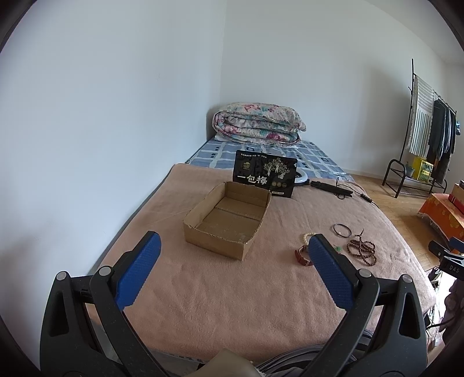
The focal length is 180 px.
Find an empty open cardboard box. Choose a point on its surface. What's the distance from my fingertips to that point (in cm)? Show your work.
Where the fingertips would meet: at (232, 229), depth ≈ 13.1 cm
Empty open cardboard box: at (229, 220), depth ≈ 51.2 cm
Ahead = object depth - fingertip depth = 51.2 - 13.1 = 38.1 cm
Right of the fingertips ≈ -0.9 cm
Down from the fingertips ≈ 7.5 cm
Total distance = √(ahead² + right² + down²) = √(38.1² + (-0.9)² + 7.5²) = 38.8 cm
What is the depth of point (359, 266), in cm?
35.3
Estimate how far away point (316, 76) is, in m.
1.48
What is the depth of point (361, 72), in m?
1.35
